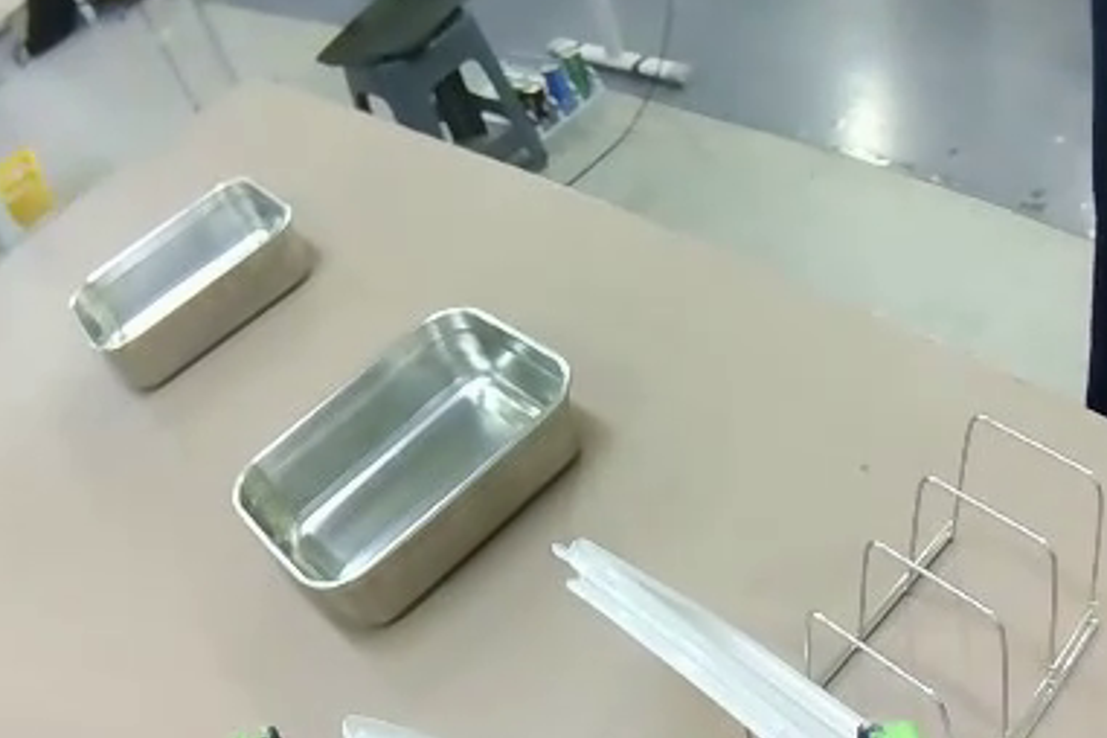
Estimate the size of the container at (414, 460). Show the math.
Physical size ≈ 19.1 cm
Opposite edges: (290, 570), (539, 347)
Size in pixels = √((539 − 290)² + (570 − 347)²) = 334 px
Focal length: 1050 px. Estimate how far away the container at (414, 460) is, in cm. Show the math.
Depth = focal length × physical size ÷ size in pixels = 1050 × 19.1 ÷ 334 = 60.0 cm
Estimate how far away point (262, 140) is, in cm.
102.0
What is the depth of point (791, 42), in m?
2.527
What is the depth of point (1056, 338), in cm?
163.8
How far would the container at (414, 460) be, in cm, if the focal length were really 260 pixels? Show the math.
Depth = focal length × physical size ÷ size in pixels = 260 × 19.1 ÷ 334 = 14.9 cm
